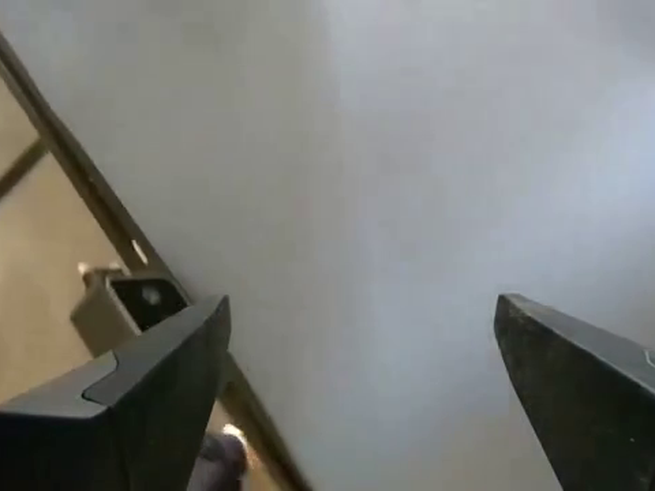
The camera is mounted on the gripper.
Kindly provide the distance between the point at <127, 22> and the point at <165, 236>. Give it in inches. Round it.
6
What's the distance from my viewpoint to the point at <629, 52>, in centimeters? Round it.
19
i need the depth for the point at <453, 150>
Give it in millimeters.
206
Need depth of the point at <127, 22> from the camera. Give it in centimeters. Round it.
28
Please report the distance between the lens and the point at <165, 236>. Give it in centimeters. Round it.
25
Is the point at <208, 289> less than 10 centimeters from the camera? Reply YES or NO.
NO
